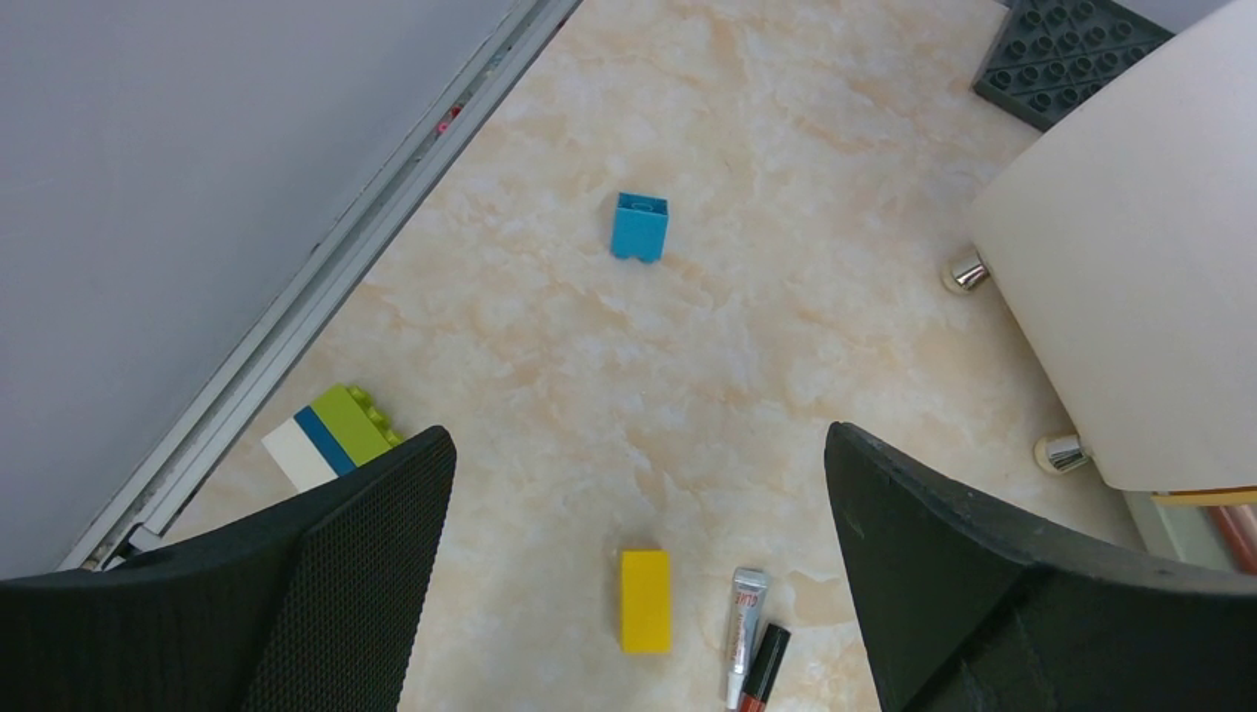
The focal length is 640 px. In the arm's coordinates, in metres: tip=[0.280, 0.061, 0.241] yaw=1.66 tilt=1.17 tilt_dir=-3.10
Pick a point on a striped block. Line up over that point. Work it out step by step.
Striped block: pixel (334, 436)
Where the gripper would land: (591, 508)
Error right in the picture ≈ -0.135 m
Error up in the picture ≈ 0.032 m
Picture right, in the arm's axes = (cos(yaw), sin(yaw)) = (cos(1.66), sin(1.66)) = (-0.089, 0.996)
Picture up, in the arm's axes = (-sin(yaw), cos(yaw)) = (-0.996, -0.089)
Move = error right * picture right + error up * picture up = -0.135 * (-0.089, 0.996) + 0.032 * (-0.996, -0.089) = (-0.020, -0.137) m
New position = tip + move = (0.280, 0.061) + (-0.020, -0.137) = (0.260, -0.076) m
Distance to move = sqrt((-0.020)^2 + (-0.137)^2) = 0.138 m
Lined up before moving (within 0.02 m)? 0.138 >= 0.02, so no
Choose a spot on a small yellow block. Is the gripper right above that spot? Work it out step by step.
Small yellow block: pixel (644, 564)
Where the gripper would land: (591, 508)
Error right in the picture ≈ 0.026 m
Error up in the picture ≈ -0.029 m
Picture right, in the arm's axes = (cos(yaw), sin(yaw)) = (cos(1.66), sin(1.66)) = (-0.089, 0.996)
Picture up, in the arm's axes = (-sin(yaw), cos(yaw)) = (-0.996, -0.089)
Move = error right * picture right + error up * picture up = 0.026 * (-0.089, 0.996) + (-0.029) * (-0.996, -0.089) = (0.027, 0.028) m
New position = tip + move = (0.280, 0.061) + (0.027, 0.028) = (0.307, 0.089) m
Distance to move = sqrt(0.027^2 + 0.028^2) = 0.039 m
Lined up (within 0.02 m)? 0.039 >= 0.02, so no
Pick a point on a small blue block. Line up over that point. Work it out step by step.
Small blue block: pixel (639, 233)
Where the gripper would land: (591, 508)
Error right in the picture ≈ 0.023 m
Error up in the picture ≈ 0.158 m
Picture right, in the arm's axes = (cos(yaw), sin(yaw)) = (cos(1.66), sin(1.66)) = (-0.089, 0.996)
Picture up, in the arm's axes = (-sin(yaw), cos(yaw)) = (-0.996, -0.089)
Move = error right * picture right + error up * picture up = 0.023 * (-0.089, 0.996) + 0.158 * (-0.996, -0.089) = (-0.159, 0.009) m
New position = tip + move = (0.280, 0.061) + (-0.159, 0.009) = (0.121, 0.070) m
Distance to move = sqrt((-0.159)^2 + 0.009^2) = 0.159 m
Lined up before moving (within 0.02 m)? 0.159 >= 0.02, so no
